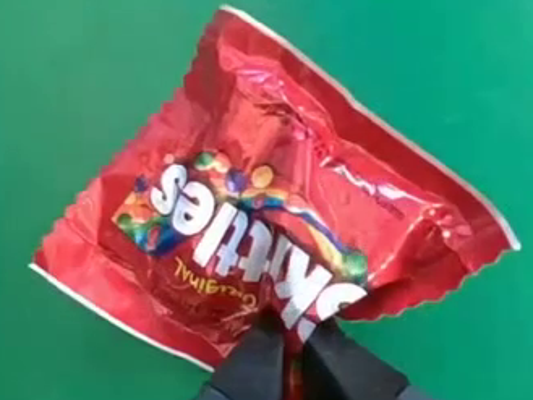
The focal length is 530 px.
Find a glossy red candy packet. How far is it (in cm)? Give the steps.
Pixel: (268, 203)
Endpoints: (190, 360), (376, 117)
Apparent span = sqrt((376 - 190)^2 + (360 - 117)^2) = 306 px
Physical span: about 6.7 cm
Depth = focal length * physical span / apparent span = 530 * 6.7 / 306 = 11.6 cm
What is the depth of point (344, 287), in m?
0.103
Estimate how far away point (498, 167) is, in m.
0.136
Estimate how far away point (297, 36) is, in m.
0.138
